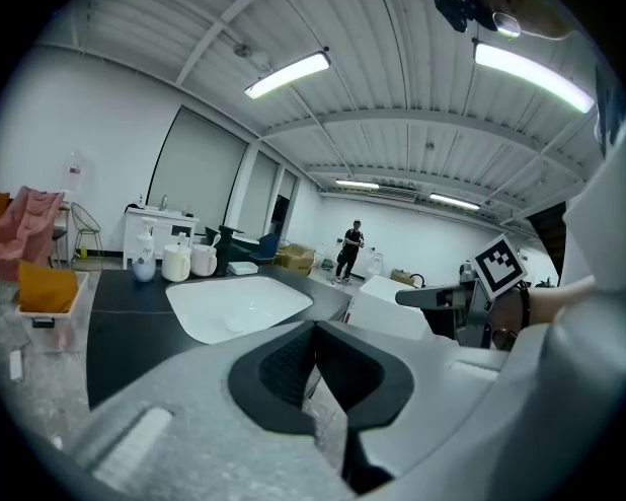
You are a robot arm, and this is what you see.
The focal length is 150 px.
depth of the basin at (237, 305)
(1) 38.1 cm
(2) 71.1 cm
1
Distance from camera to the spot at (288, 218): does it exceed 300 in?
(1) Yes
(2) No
2
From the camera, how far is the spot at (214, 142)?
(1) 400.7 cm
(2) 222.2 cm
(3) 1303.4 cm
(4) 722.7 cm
2
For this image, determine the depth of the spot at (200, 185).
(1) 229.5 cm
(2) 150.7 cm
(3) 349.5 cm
1
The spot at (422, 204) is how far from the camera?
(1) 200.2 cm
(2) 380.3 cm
2
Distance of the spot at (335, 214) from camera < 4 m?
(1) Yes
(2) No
2
